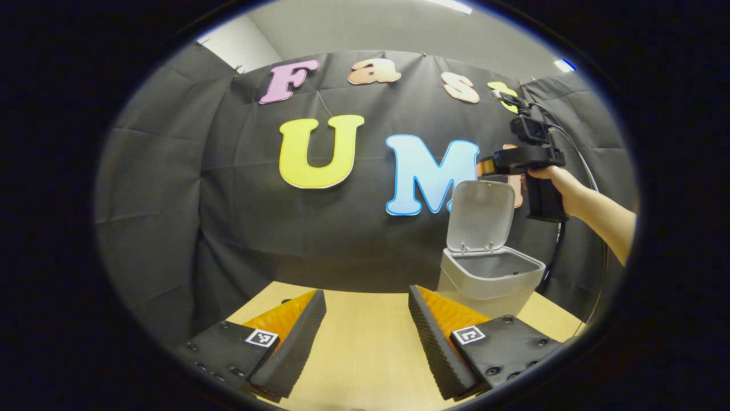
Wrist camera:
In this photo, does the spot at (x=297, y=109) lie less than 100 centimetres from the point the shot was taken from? Yes
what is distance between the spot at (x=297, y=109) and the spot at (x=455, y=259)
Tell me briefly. 90.8 centimetres
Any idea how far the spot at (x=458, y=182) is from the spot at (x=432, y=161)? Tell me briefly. About 14.1 centimetres apart.
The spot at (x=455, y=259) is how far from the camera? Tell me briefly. The depth is 43.4 centimetres.
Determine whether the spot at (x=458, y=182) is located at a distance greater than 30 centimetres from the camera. Yes
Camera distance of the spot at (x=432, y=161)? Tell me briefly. 64.3 centimetres from the camera.
